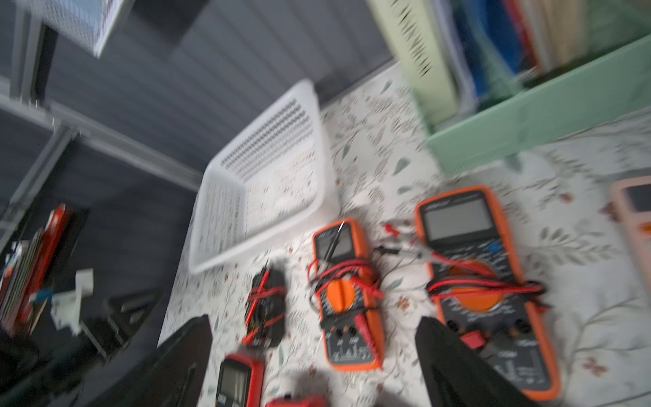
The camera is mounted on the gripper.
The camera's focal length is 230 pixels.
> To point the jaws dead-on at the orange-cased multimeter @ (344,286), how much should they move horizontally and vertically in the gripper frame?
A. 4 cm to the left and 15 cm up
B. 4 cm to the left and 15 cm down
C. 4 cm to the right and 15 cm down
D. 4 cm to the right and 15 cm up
C
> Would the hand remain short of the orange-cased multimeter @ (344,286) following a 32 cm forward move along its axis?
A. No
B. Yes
A
